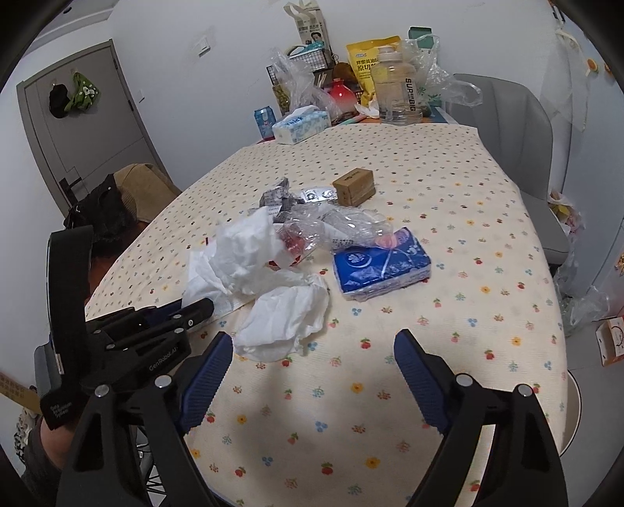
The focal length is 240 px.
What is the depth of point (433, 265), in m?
0.188
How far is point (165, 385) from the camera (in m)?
0.065
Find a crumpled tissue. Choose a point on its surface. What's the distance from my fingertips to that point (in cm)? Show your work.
Where the fingertips would meet: at (314, 333), depth ~ 12.9 cm
Crumpled tissue: at (285, 316), depth ~ 15.0 cm
Forward = object depth - fingertip depth = 15.0 - 12.9 = 2.1 cm
Right of the fingertips ~ -1.8 cm
Down from the fingertips ~ -0.5 cm
Straight-line distance = sqrt(forward**2 + right**2 + down**2) = sqrt(2.1**2 + (-1.8)**2 + (-0.5)**2) = 2.8 cm
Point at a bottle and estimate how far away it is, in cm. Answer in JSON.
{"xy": [398, 90], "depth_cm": 44.0}
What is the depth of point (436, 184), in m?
0.273
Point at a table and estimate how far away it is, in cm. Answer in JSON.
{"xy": [449, 218], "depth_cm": 22.1}
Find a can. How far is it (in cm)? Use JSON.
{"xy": [265, 121], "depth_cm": 68.0}
